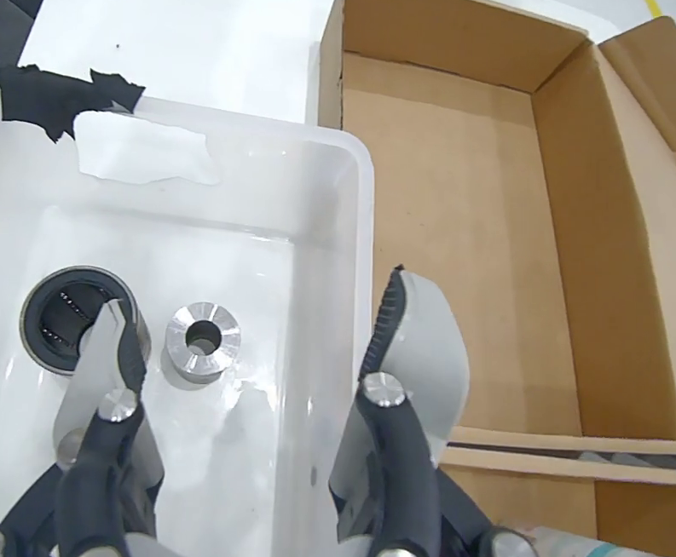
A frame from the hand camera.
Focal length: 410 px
farthest of pixel (214,506) and pixel (404,170) ... Pixel (404,170)
pixel of the black bearing ... (57,310)
silver bushing position in the image ... (202,341)
